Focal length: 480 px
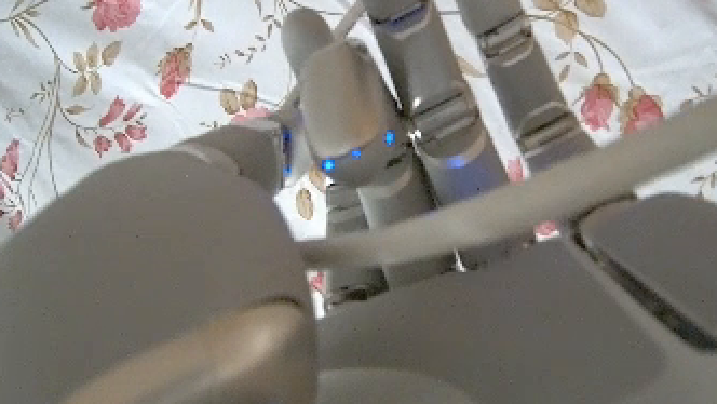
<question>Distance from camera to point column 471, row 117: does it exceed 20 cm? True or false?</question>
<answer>false</answer>
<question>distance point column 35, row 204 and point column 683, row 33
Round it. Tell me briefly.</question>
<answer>The distance is about 56 cm.</answer>
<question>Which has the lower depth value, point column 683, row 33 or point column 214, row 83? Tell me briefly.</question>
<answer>Point column 683, row 33 is in front.</answer>
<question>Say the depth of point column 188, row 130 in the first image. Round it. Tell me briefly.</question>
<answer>The depth is 42 cm.</answer>
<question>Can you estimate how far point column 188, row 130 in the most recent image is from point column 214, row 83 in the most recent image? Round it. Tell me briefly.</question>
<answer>Around 4 cm.</answer>
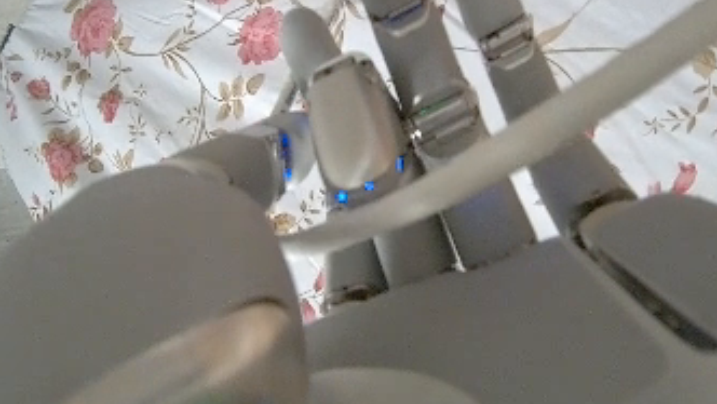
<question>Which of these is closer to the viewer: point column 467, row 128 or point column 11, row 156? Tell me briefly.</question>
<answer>Point column 467, row 128 is closest.</answer>
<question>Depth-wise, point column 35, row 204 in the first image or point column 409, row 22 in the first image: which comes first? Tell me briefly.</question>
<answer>Going with point column 409, row 22 in the first image.</answer>
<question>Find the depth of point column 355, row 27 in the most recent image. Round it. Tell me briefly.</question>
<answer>It's roughly 46 cm from the lens.</answer>
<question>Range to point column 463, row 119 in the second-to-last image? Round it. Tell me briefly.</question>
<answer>About 11 cm.</answer>
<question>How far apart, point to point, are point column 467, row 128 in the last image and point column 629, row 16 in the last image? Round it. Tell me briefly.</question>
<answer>Estimated: 33 cm.</answer>
